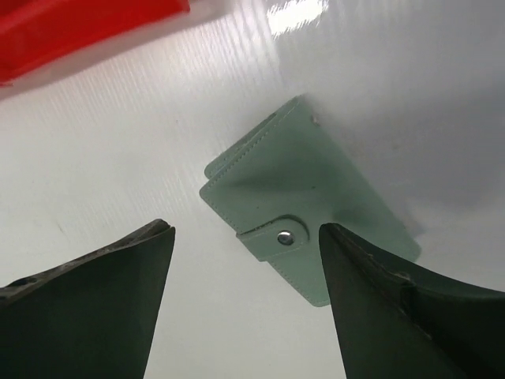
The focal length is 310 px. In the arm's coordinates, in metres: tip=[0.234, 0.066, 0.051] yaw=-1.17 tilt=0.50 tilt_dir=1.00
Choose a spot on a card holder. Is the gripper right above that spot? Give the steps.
Card holder: pixel (285, 181)
Spot straight below the gripper: (256, 206)
Error right in the picture: about 0.014 m
Error up in the picture: about 0.016 m
Picture right, in the arm's axes = (cos(yaw), sin(yaw)) = (cos(-1.17), sin(-1.17)) = (0.390, -0.921)
Picture up, in the arm's axes = (-sin(yaw), cos(yaw)) = (0.921, 0.390)
Move = error right * picture right + error up * picture up = 0.014 * (0.390, -0.921) + 0.016 * (0.921, 0.390) = (0.020, -0.007) m
Goal = tip + move = (0.234, 0.066) + (0.020, -0.007) = (0.254, 0.059) m
Distance to move = sqrt(0.020^2 + (-0.007)^2) = 0.021 m
Lined up (within 0.02 m)? 0.021 >= 0.02, so no
